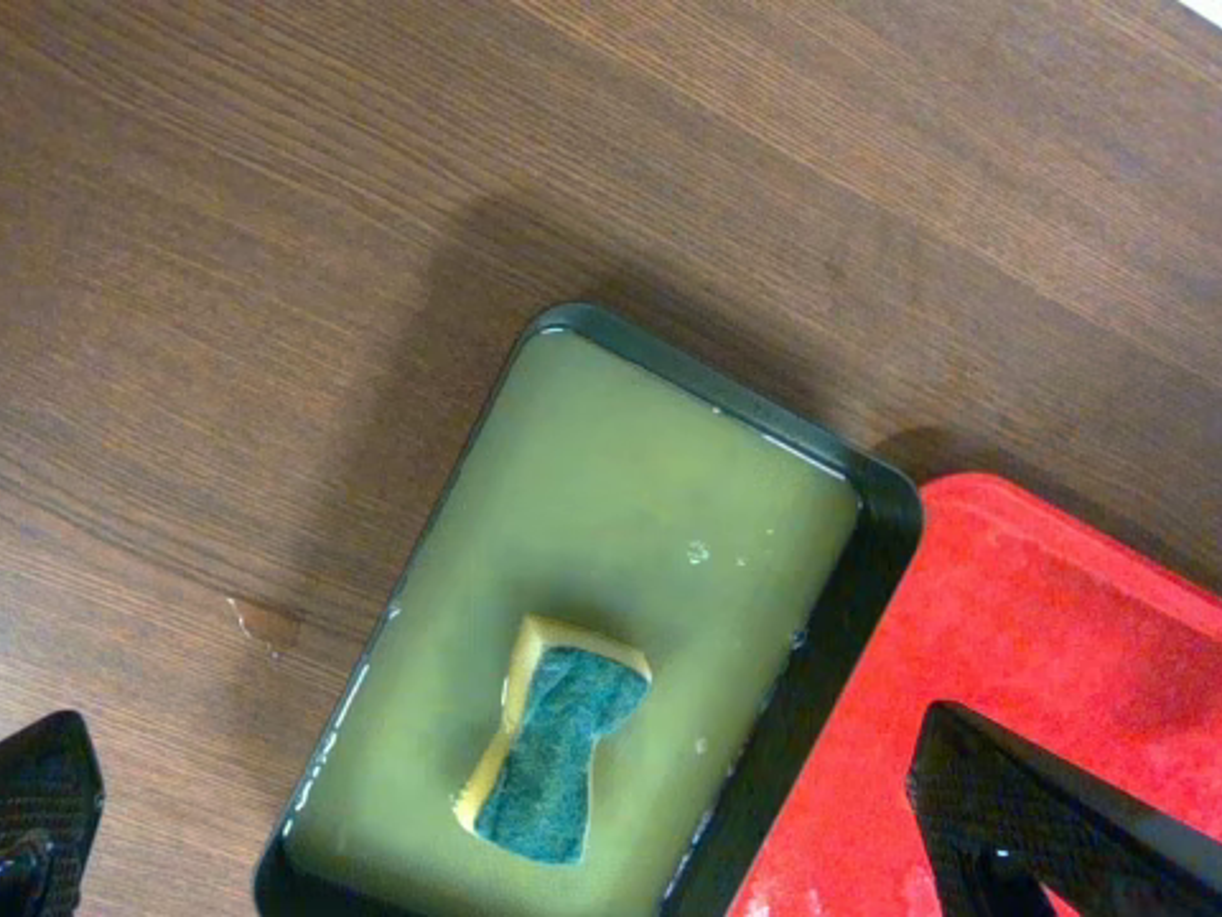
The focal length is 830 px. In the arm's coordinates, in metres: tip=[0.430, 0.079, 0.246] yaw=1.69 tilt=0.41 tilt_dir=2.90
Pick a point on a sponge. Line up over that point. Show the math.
Sponge: at (579, 676)
Spot straight below the gripper: (418, 496)
Error right in the picture ≈ 0.064 m
Error up in the picture ≈ -0.071 m
Picture right, in the arm's axes = (cos(yaw), sin(yaw)) = (cos(1.69), sin(1.69)) = (-0.119, 0.993)
Picture up, in the arm's axes = (-sin(yaw), cos(yaw)) = (-0.993, -0.119)
Move = error right × picture right + error up × picture up = 0.064 × (-0.119, 0.993) + (-0.071) × (-0.993, -0.119) = (0.063, 0.072) m
New position = tip + move = (0.430, 0.079) + (0.063, 0.072) = (0.493, 0.151) m
Distance to move = √(0.063² + 0.072²) = 0.096 m
Already lined up (within 0.02 m)? 0.096 ≥ 0.02, so no
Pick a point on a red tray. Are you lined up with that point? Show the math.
Red tray: at (1037, 627)
Spot straight below the gripper: (418, 496)
Error right in the picture ≈ 0.297 m
Error up in the picture ≈ -0.066 m
Picture right, in the arm's axes = (cos(yaw), sin(yaw)) = (cos(1.69), sin(1.69)) = (-0.119, 0.993)
Picture up, in the arm's axes = (-sin(yaw), cos(yaw)) = (-0.993, -0.119)
Move = error right × picture right + error up × picture up = 0.297 × (-0.119, 0.993) + (-0.066) × (-0.993, -0.119) = (0.030, 0.303) m
New position = tip + move = (0.430, 0.079) + (0.030, 0.303) = (0.460, 0.382) m
Distance to move = √(0.030² + 0.303²) = 0.304 m
Lined up (within 0.02 m)? 0.304 ≥ 0.02, so no
